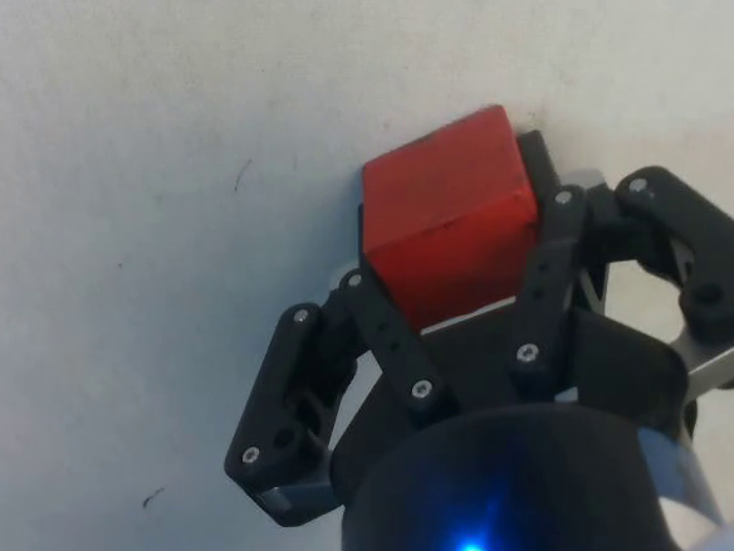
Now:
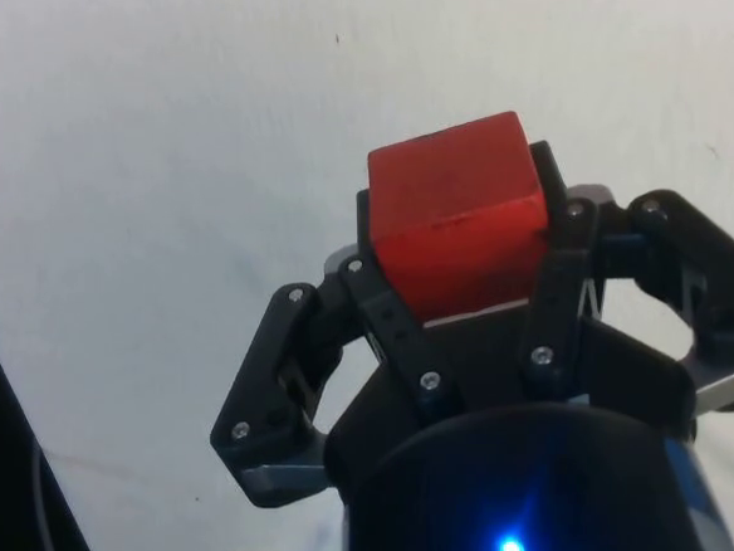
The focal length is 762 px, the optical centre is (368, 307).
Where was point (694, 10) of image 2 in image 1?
out of view
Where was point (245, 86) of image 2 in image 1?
out of view
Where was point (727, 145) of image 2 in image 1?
out of view
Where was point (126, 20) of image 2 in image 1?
out of view
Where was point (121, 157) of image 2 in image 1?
out of view
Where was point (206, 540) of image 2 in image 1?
out of view
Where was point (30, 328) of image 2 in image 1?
out of view
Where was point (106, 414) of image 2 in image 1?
out of view
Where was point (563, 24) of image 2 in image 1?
out of view
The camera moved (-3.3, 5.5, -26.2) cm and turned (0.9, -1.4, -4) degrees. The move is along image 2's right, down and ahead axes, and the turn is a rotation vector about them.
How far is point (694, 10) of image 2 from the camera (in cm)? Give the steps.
In image 1: out of view, so can't triangulate
Estimated depth ≈ 45.7 cm
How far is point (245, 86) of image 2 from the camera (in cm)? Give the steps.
In image 1: out of view, so can't triangulate
Estimated depth ≈ 48.1 cm
